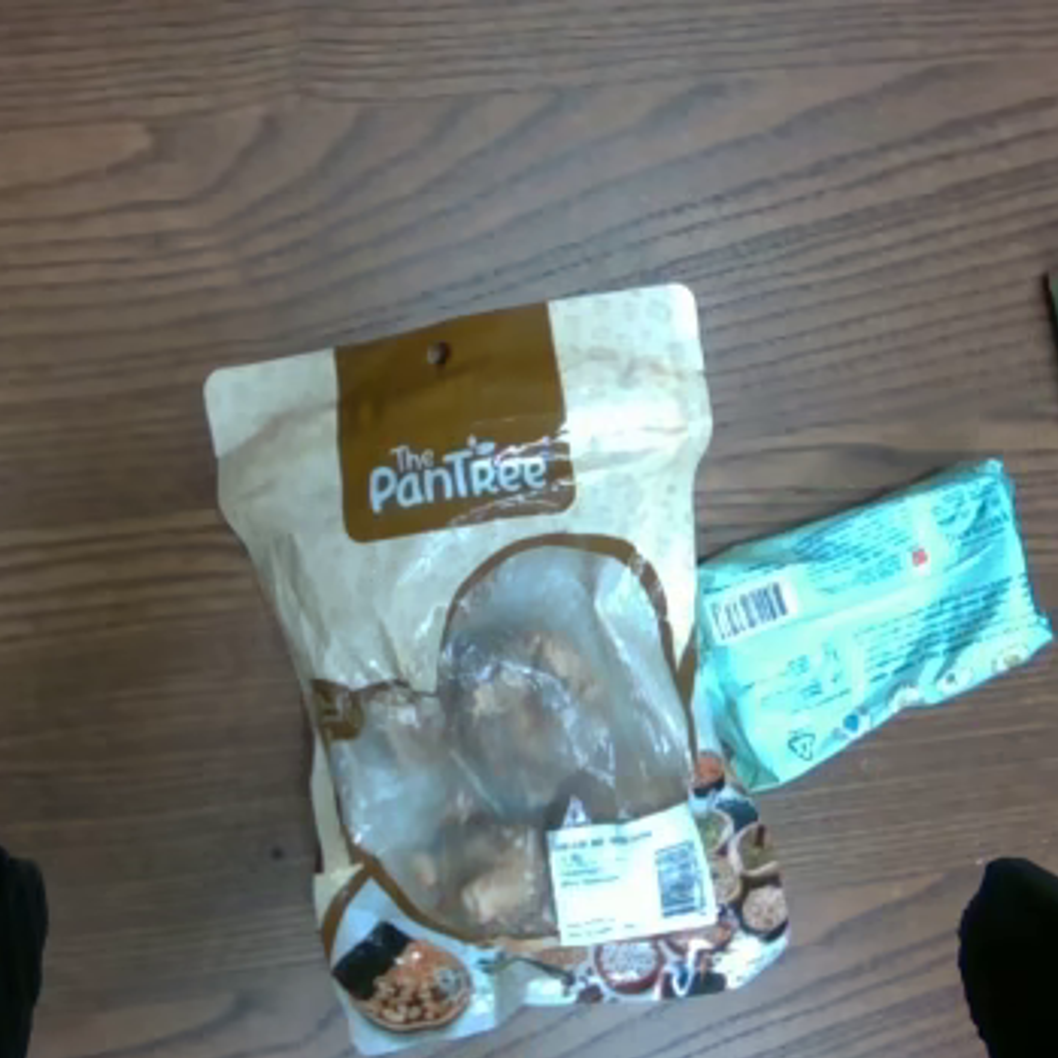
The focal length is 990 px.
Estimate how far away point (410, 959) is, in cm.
30.8
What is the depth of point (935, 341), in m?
0.340
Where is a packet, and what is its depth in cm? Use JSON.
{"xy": [868, 607], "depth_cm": 32.0}
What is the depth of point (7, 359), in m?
0.308
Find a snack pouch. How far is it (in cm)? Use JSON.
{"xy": [456, 459], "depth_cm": 29.0}
